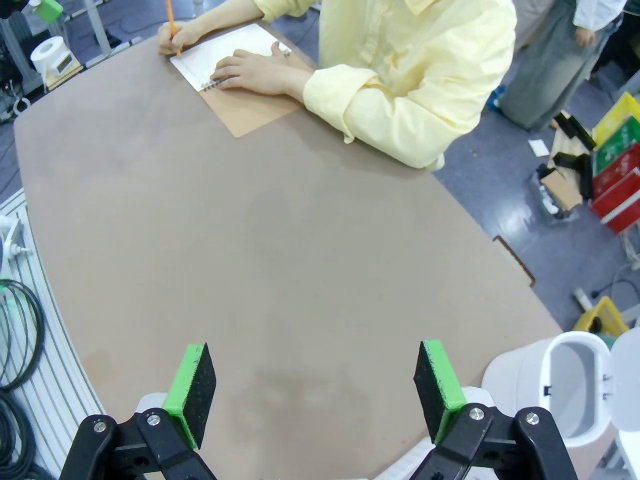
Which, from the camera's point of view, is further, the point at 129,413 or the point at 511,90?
the point at 511,90

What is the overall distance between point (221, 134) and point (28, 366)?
559mm

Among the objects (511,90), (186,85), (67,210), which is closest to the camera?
(67,210)

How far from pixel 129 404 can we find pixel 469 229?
1.790 feet

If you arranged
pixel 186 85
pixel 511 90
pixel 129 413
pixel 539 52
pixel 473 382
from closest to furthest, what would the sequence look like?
pixel 129 413
pixel 473 382
pixel 186 85
pixel 539 52
pixel 511 90

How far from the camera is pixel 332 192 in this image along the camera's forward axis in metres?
0.533

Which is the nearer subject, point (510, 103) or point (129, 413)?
point (129, 413)

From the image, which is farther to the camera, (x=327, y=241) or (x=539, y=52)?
(x=539, y=52)

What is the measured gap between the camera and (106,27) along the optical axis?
2021mm

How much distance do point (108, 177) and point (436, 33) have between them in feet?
1.845

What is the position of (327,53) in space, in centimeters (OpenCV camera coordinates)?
(1.6, -41.9, 69.8)

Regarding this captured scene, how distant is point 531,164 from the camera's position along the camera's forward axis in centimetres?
182.7

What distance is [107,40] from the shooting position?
1820 millimetres

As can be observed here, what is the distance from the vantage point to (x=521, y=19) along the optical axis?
1.300 m

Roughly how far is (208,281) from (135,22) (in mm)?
2609

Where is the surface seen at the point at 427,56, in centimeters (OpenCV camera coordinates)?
(16.5, -29.7, 48.7)

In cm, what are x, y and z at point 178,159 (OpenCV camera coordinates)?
(-22.3, -14.2, 53.1)

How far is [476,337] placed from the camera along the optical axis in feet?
1.533

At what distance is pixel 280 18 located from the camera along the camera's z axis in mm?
2036

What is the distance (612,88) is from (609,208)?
1.903m

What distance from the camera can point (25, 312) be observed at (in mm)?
532

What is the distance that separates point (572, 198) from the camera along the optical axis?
1.585 metres

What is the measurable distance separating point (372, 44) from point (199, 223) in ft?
1.434
